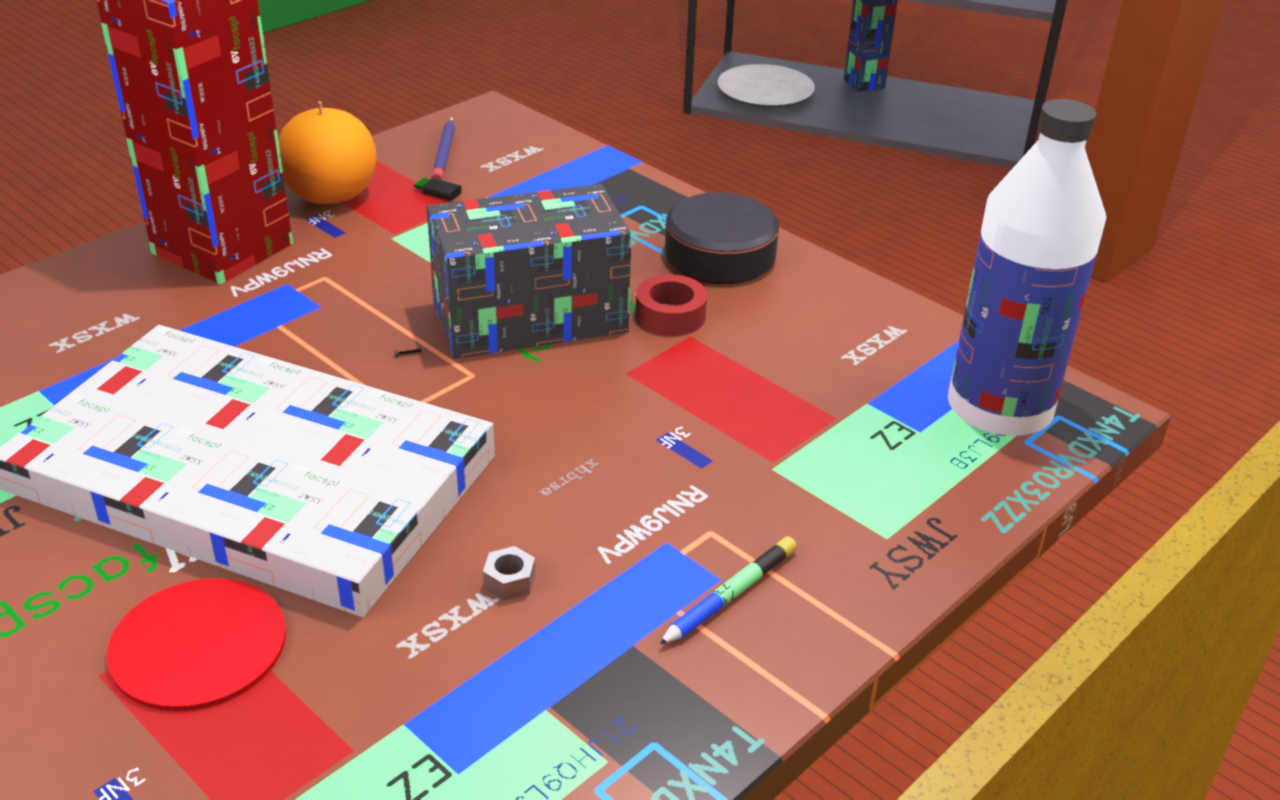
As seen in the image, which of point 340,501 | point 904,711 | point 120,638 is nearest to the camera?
point 120,638

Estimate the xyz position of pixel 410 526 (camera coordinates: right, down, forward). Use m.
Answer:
(-0.128, 0.070, 0.764)

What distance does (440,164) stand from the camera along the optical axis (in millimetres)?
1137

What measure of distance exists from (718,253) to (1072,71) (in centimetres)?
238.3

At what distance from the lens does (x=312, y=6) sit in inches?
126.33

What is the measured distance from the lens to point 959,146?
9.017 ft

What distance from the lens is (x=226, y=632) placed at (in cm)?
72.3

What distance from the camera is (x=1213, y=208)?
8.548 ft

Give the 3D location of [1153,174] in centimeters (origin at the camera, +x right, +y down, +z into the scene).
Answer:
(86.4, -37.9, 230.9)

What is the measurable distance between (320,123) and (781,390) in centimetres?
42.2

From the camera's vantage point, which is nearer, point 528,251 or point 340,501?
point 340,501

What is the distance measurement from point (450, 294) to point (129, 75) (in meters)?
0.271

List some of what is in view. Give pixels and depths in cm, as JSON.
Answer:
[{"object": "coaster", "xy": [196, 644], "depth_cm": 71.6}, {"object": "bottle", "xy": [1030, 280], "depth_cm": 81.3}]

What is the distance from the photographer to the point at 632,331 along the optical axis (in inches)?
38.00

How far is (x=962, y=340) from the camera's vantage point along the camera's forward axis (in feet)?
2.875

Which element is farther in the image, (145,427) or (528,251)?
(528,251)

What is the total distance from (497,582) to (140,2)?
45.4 cm

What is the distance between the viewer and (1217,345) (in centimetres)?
223.5
